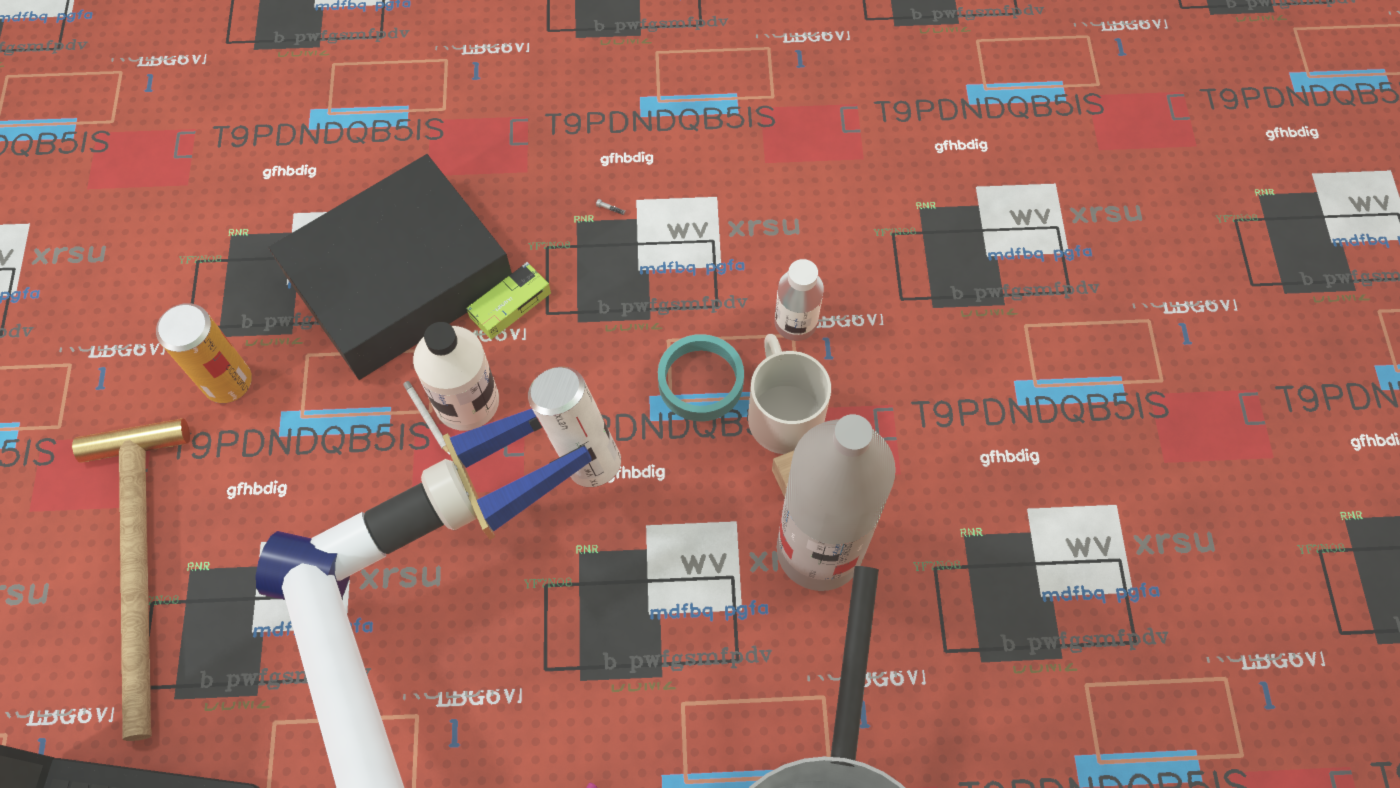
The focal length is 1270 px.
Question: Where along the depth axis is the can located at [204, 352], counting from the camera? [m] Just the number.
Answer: 1.25

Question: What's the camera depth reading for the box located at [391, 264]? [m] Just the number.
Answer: 1.35

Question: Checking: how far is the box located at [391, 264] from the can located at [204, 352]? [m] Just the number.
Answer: 0.21

